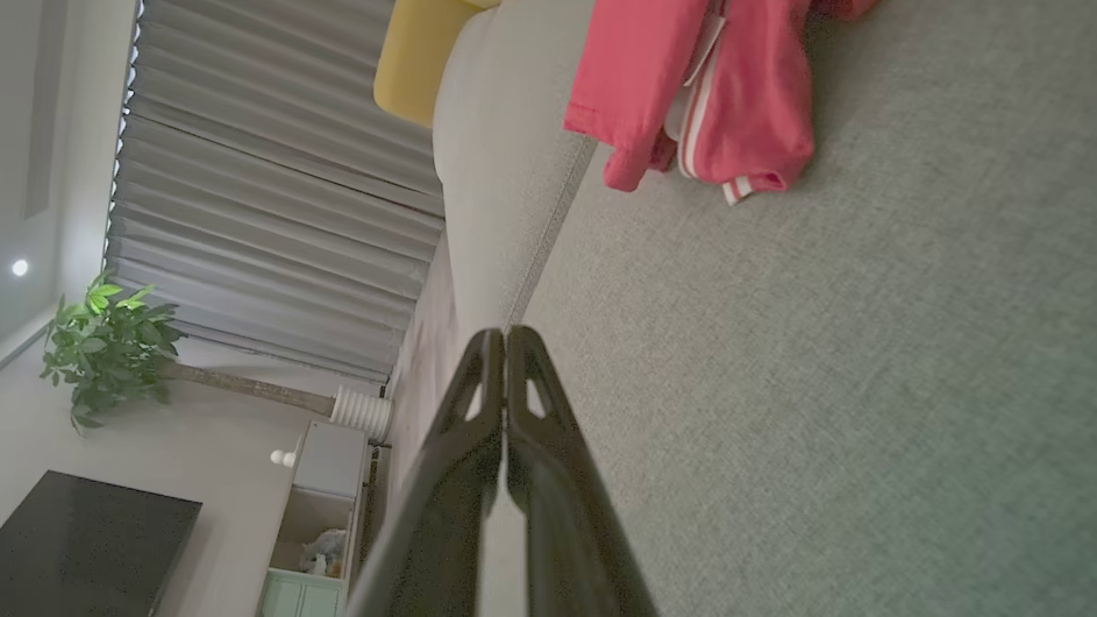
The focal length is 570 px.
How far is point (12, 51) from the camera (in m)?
2.67
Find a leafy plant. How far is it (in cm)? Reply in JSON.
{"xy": [102, 346], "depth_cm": 290.3}
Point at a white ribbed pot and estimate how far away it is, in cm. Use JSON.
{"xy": [360, 409], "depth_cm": 346.9}
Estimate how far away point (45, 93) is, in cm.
300.3
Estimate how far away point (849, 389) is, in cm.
14.9
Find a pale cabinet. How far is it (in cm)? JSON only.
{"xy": [325, 486], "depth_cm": 278.9}
